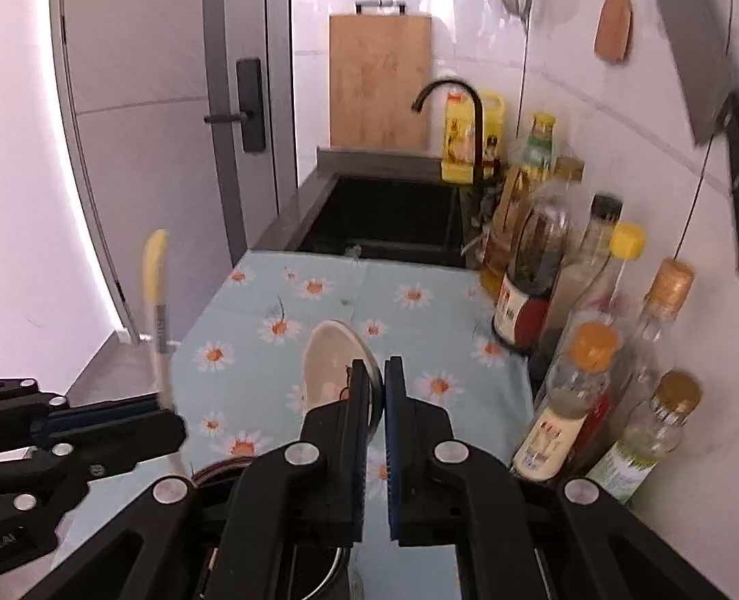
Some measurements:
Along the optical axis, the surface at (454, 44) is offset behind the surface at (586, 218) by 47 centimeters.
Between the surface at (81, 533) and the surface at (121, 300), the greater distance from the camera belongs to the surface at (121, 300).
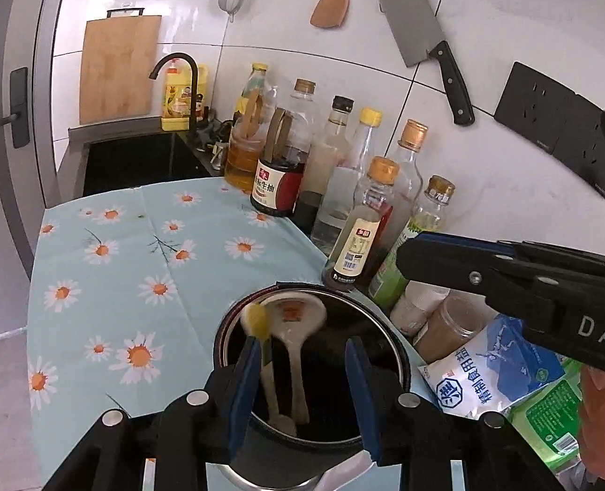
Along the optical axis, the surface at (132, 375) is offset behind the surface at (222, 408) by 17 centimeters.
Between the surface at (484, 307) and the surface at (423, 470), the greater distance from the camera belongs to the surface at (484, 307).
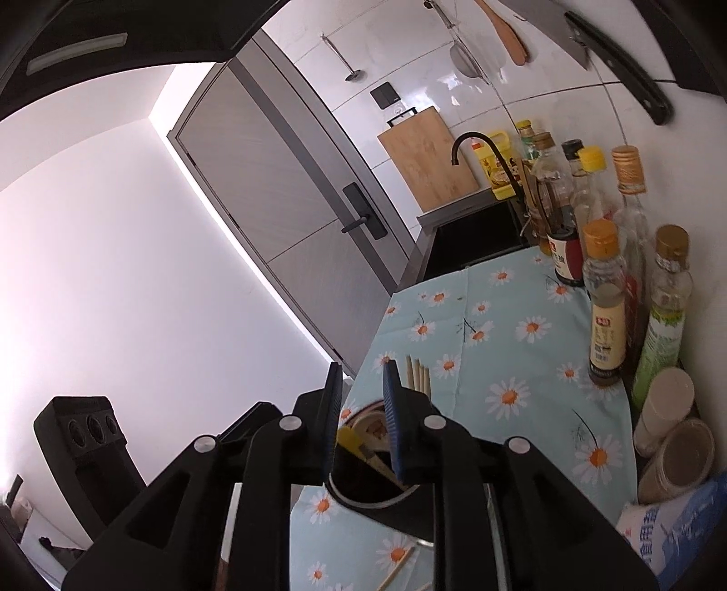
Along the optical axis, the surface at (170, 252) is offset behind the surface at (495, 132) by 47 centimeters.
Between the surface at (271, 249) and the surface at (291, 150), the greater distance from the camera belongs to the surface at (271, 249).
